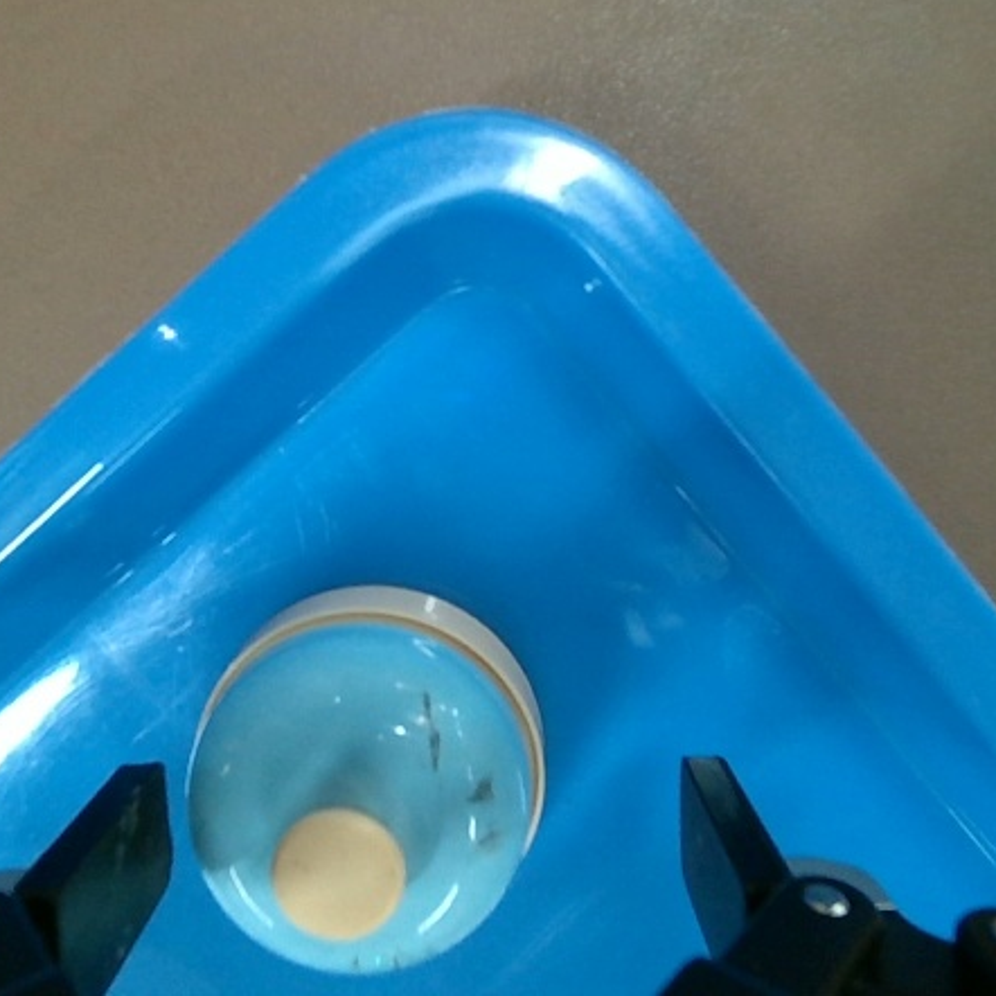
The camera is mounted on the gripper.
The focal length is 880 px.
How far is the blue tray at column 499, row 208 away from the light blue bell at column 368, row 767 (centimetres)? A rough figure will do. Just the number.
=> 9
